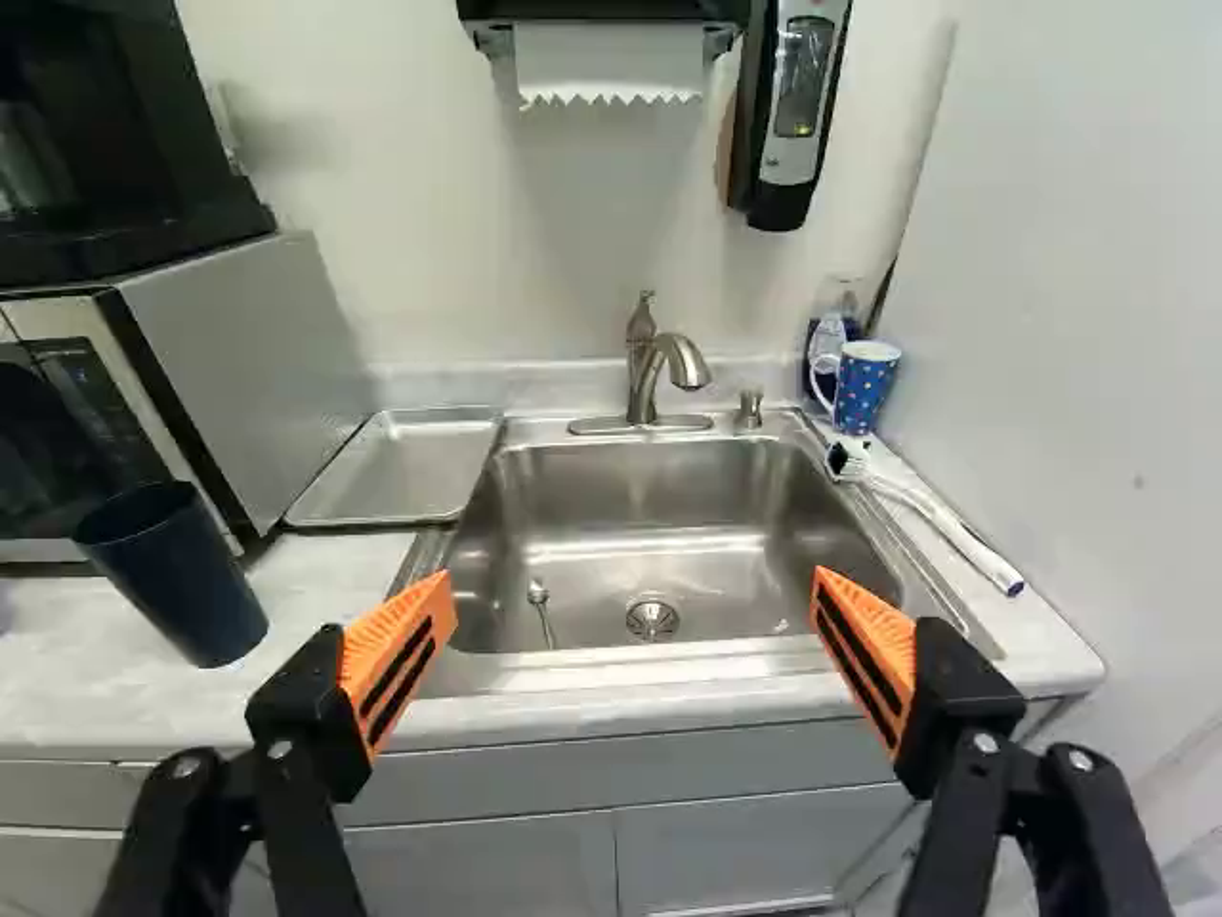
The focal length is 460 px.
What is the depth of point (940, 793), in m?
0.094
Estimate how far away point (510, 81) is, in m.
0.630
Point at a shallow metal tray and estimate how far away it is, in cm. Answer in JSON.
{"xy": [401, 469], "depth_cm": 71.4}
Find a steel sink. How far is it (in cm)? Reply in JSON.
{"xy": [669, 556], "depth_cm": 84.3}
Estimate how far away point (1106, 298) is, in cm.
42.2
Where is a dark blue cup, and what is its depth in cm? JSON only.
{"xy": [174, 572], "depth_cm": 37.9}
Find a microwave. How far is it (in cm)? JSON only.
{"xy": [251, 363], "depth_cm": 53.3}
